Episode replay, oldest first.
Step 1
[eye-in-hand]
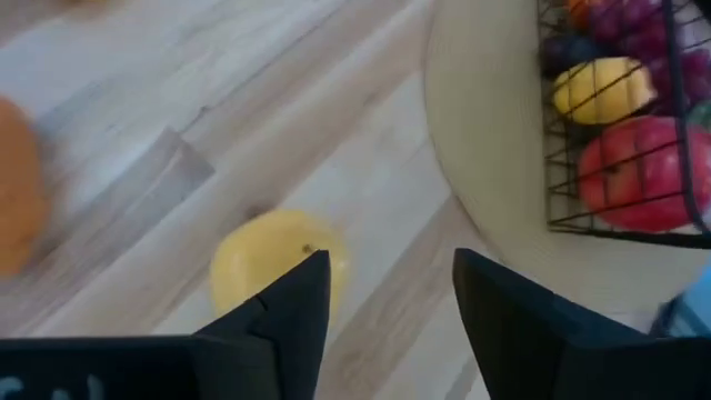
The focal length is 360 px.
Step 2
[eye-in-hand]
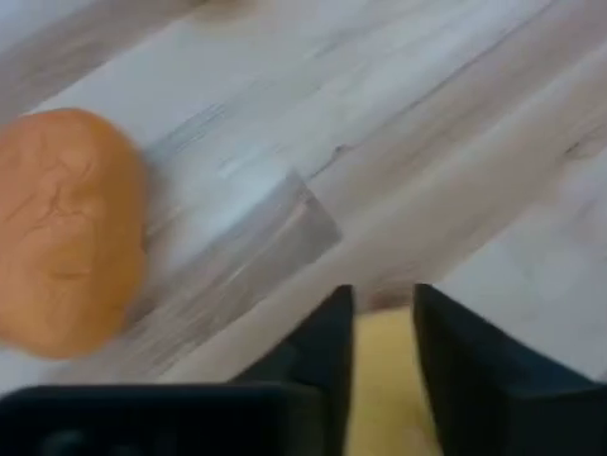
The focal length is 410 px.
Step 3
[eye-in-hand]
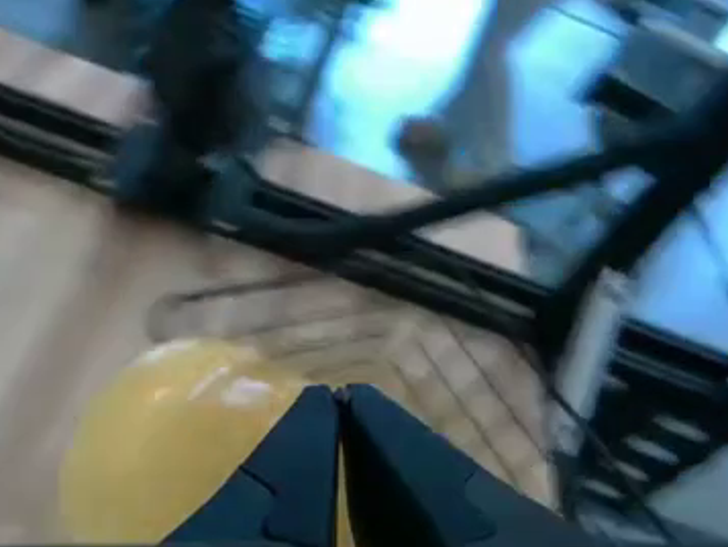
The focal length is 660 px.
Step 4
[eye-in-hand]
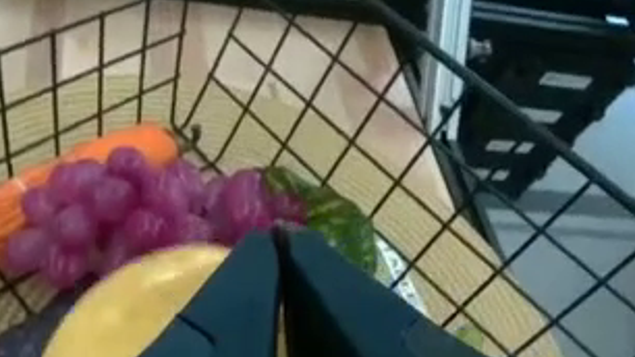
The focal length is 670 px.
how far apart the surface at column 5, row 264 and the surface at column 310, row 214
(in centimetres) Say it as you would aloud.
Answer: thirteen centimetres
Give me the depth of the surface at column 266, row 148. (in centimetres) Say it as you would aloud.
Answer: thirty-nine centimetres
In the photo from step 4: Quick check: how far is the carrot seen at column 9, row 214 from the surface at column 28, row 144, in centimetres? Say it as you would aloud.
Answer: eight centimetres
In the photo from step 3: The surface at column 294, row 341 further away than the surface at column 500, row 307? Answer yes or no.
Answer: no
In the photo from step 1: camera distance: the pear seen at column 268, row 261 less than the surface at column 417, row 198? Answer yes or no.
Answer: yes
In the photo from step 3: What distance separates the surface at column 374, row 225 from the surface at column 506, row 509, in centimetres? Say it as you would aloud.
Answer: fifty-one centimetres
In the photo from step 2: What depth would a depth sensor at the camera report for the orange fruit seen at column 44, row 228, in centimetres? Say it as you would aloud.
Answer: fourteen centimetres
